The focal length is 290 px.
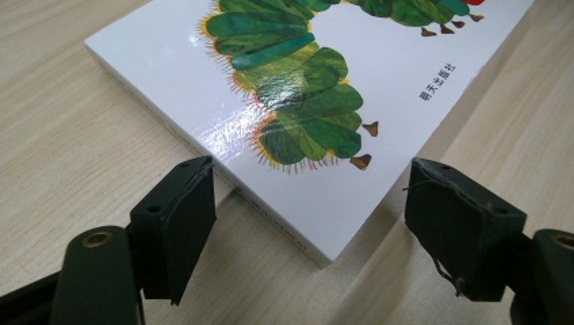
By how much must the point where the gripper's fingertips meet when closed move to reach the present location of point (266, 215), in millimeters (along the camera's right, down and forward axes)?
(-17, 11, -12)

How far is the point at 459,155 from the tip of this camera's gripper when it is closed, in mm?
63

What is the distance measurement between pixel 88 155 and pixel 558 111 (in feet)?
0.662

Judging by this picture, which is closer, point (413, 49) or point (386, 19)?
point (413, 49)

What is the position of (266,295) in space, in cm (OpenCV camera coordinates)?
(-0.7, 4.3, 9.4)

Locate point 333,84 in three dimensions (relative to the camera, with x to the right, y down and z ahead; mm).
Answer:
(16, -26, 99)

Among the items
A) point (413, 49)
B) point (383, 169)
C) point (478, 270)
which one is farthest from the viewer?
point (413, 49)

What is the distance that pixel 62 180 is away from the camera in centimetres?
10.9

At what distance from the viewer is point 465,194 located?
71 mm

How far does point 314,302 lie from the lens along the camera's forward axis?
0.094m

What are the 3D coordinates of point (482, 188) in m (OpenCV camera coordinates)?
(0.049, 0.007, 0.073)

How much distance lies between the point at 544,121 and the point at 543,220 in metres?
0.048

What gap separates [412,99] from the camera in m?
0.098

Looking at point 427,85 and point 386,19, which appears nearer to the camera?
point 427,85

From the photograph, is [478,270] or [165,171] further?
[165,171]

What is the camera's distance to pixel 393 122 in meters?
0.094

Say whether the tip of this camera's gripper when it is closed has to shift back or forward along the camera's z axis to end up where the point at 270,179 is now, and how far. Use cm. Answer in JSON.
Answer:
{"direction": "back", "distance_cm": 3.0}

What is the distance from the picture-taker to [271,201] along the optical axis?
8.1 centimetres

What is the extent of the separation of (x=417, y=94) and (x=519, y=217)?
0.051 metres

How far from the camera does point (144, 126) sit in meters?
0.121

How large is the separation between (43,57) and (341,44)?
5.34 inches

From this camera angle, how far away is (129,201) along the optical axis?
0.107 m

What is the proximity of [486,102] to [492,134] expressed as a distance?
0.018 m

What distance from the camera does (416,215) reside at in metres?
0.088

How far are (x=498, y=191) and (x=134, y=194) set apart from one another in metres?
0.139

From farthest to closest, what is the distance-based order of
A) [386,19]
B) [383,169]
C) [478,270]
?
[386,19], [383,169], [478,270]

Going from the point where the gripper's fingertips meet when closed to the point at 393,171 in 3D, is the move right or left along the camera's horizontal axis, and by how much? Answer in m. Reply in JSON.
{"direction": "right", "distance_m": 0.022}
